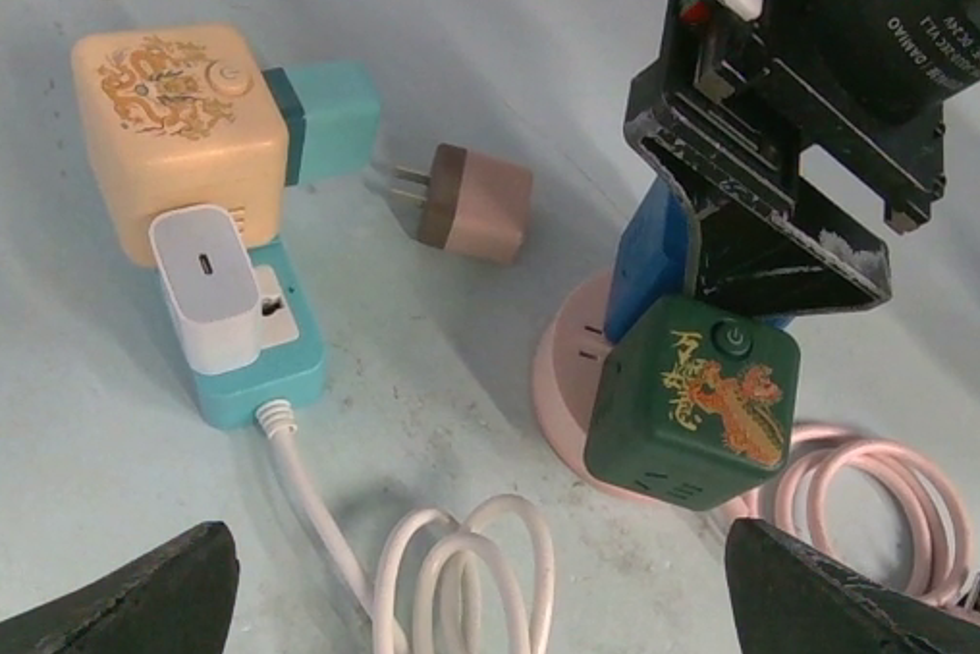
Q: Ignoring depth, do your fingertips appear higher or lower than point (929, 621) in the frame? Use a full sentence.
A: The fingertips are higher in the frame.
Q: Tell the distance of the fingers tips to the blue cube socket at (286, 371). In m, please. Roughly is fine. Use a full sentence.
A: Distance from the claw tips to the blue cube socket at (286, 371) is estimated at 0.18 m.
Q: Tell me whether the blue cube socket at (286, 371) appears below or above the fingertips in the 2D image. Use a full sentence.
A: In the 2D image, the blue cube socket at (286, 371) is above the fingertips.
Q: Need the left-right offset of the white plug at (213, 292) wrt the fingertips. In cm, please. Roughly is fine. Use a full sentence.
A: Measured sideways from the fingers, the position of the white plug at (213, 292) is 9 cm to the left.
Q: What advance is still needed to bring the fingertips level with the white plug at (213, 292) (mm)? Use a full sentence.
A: The white plug at (213, 292) lies ahead of the gripper tips, along the gripper axis, by 123 mm.
